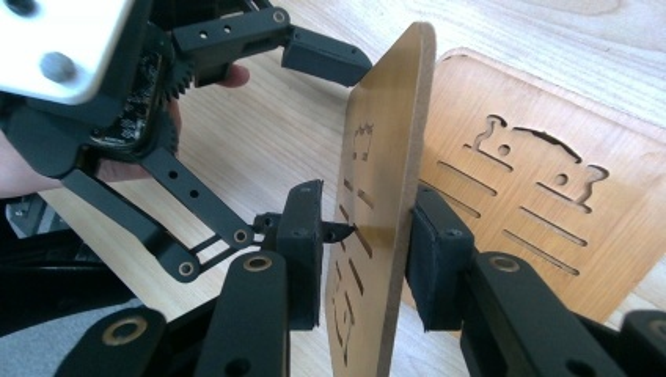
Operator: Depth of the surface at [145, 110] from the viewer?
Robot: About 11.7 centimeters
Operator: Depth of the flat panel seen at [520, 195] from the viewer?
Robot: About 18.1 centimeters
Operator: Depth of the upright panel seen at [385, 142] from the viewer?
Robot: About 9.8 centimeters
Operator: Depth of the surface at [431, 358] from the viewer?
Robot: About 21.1 centimeters
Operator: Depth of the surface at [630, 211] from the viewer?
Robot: About 16.5 centimeters
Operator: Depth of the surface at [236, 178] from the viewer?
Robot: About 25.5 centimeters
